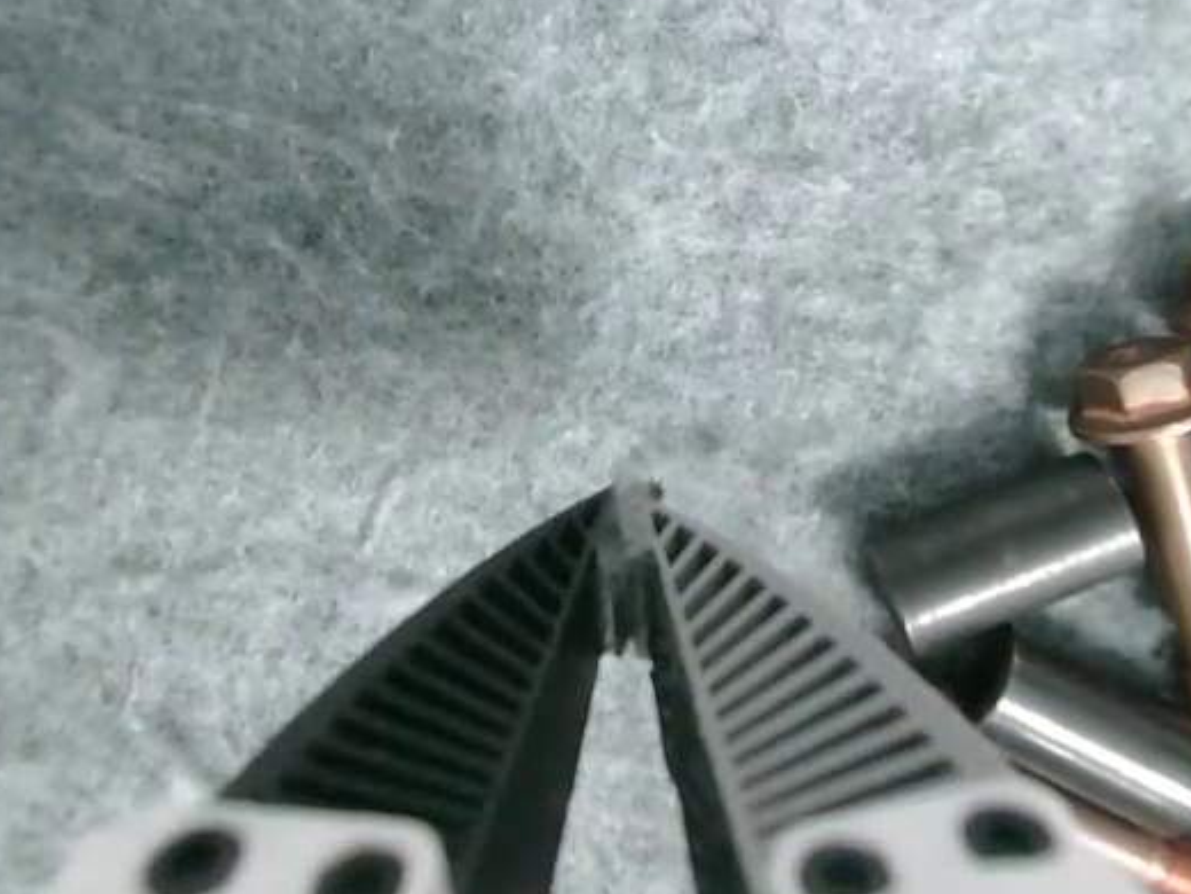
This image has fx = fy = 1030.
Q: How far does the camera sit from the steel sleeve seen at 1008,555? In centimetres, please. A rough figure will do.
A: 14
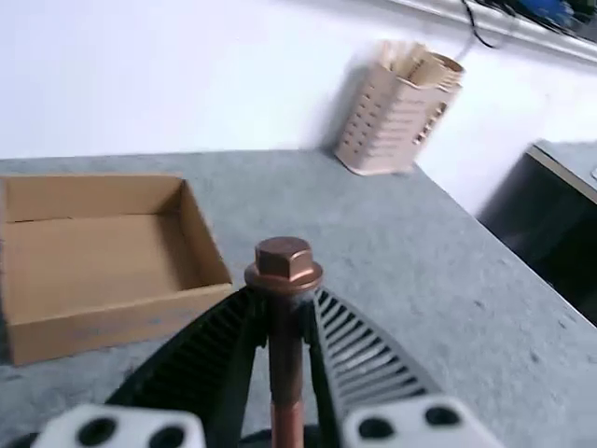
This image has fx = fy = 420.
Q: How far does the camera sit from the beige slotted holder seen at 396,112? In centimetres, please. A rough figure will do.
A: 64
